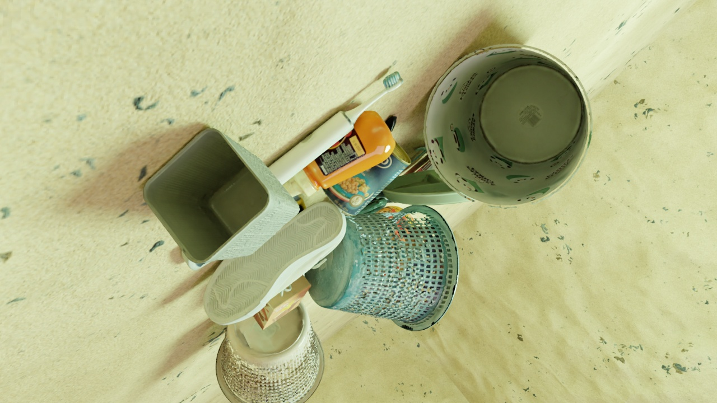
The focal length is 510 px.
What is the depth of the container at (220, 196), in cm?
48.5
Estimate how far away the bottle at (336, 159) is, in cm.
63.1
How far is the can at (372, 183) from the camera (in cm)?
71.3
